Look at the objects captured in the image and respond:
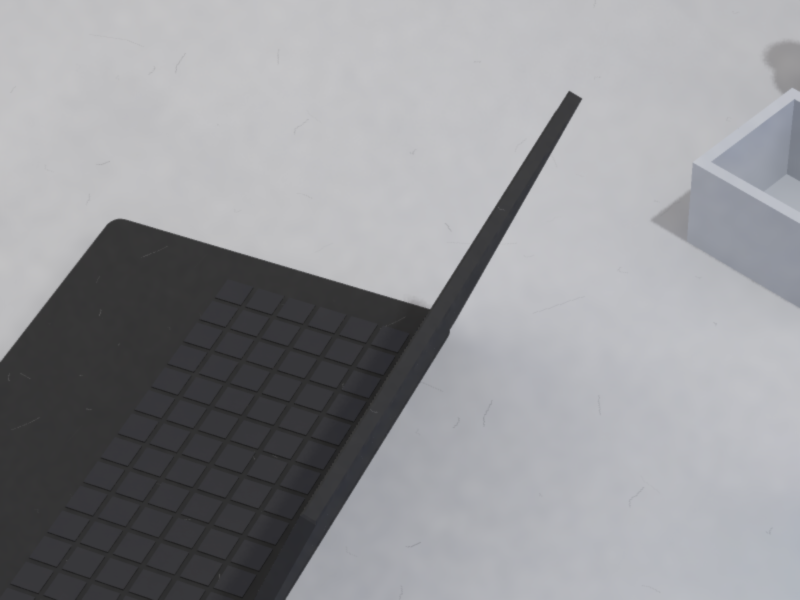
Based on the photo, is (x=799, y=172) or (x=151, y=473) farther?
(x=799, y=172)

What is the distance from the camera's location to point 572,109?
1.419m

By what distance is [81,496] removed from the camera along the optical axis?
1471mm

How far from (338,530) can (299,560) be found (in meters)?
0.173

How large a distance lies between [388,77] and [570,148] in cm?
12.8

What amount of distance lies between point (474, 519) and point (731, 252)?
0.241 m

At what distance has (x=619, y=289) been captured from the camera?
1.598m

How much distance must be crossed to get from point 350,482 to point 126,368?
0.693ft

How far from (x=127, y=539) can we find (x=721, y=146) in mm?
408

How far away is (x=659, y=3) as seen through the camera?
5.869ft

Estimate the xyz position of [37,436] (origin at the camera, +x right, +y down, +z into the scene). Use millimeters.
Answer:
(-191, 72, 1504)

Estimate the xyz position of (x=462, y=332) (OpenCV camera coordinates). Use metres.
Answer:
(0.035, 0.018, 1.575)

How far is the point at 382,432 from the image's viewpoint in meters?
1.420

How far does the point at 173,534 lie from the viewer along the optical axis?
145.1 cm

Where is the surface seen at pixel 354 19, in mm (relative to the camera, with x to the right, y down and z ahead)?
(-28, -175, 1781)

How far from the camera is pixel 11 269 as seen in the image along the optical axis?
1618mm

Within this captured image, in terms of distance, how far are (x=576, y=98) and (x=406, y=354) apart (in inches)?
7.95

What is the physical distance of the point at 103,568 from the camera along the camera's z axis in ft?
4.708

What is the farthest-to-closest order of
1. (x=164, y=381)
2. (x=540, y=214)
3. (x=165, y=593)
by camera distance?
1. (x=540, y=214)
2. (x=164, y=381)
3. (x=165, y=593)

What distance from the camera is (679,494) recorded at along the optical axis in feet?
4.868

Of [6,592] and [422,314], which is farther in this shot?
[422,314]

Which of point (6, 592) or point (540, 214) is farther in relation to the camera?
point (540, 214)

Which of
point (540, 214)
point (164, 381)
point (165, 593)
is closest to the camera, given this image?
point (165, 593)
